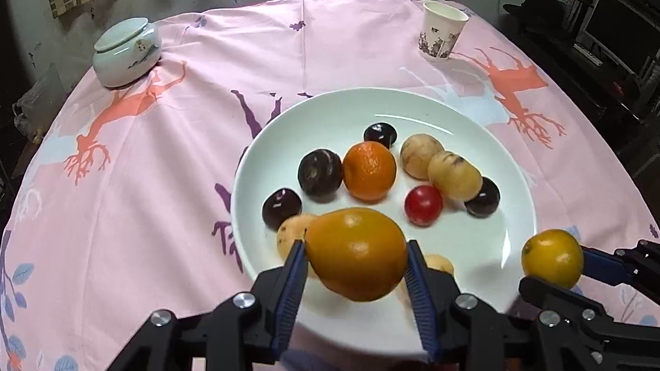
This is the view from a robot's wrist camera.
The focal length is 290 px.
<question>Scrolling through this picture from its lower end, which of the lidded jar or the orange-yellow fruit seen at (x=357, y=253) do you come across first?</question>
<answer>the orange-yellow fruit</answer>
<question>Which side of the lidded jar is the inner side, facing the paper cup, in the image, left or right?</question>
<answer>right</answer>
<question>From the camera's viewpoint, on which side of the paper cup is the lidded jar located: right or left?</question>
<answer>left</answer>
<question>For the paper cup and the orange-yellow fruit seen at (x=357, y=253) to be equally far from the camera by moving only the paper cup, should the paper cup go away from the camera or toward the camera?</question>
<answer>toward the camera</answer>
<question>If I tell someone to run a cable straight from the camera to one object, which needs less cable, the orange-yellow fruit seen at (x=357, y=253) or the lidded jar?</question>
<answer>the orange-yellow fruit</answer>
